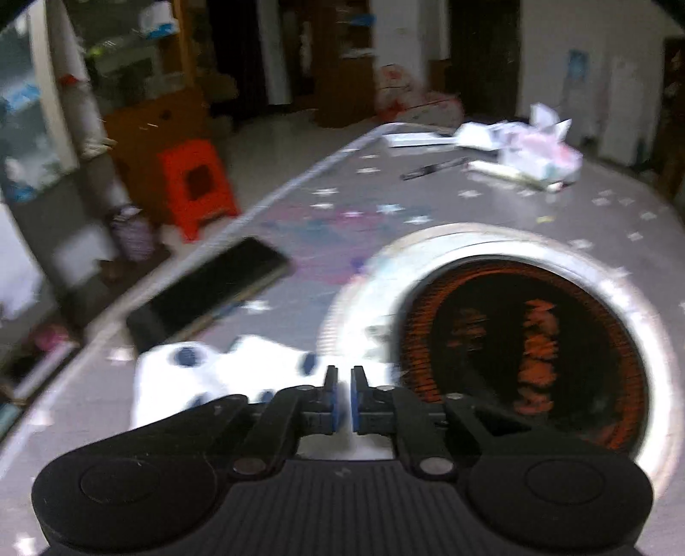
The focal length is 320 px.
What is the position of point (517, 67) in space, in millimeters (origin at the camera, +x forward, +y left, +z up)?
(2875, -2297, 3002)

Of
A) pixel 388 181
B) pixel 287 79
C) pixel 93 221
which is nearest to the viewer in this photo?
pixel 388 181

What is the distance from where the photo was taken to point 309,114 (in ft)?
11.890

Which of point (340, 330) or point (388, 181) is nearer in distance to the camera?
point (340, 330)

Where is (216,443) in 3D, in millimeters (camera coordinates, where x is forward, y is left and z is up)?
(62, 28, -33)

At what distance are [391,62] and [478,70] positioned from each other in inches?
49.82

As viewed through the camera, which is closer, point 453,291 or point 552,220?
point 453,291

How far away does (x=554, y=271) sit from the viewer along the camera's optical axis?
25.8cm

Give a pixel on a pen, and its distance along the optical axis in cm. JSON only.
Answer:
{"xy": [430, 170], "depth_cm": 41.9}

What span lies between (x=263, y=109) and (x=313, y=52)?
4.672 feet

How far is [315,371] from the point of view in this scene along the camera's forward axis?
193 millimetres

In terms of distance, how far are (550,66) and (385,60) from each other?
7.221 feet

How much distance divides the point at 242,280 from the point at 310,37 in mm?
3657

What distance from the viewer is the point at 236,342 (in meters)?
0.212

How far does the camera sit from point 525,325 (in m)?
0.215

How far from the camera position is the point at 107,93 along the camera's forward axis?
46.48 inches

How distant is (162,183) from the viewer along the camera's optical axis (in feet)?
5.037

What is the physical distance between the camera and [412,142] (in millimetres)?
505
